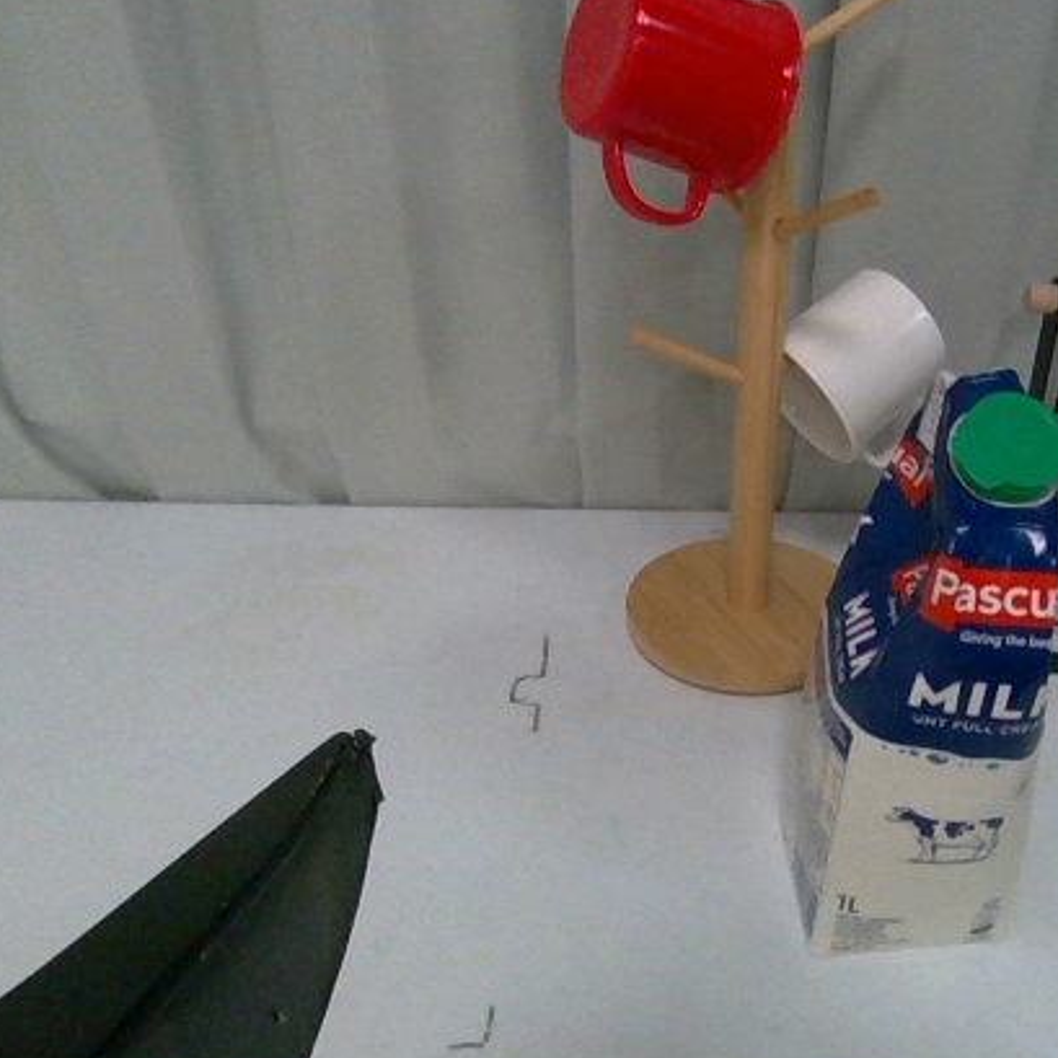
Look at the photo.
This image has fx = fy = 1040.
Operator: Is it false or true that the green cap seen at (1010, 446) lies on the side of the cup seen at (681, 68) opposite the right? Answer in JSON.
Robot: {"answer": "false"}
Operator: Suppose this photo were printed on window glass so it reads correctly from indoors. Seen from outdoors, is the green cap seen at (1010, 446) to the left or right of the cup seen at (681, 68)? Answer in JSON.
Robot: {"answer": "left"}
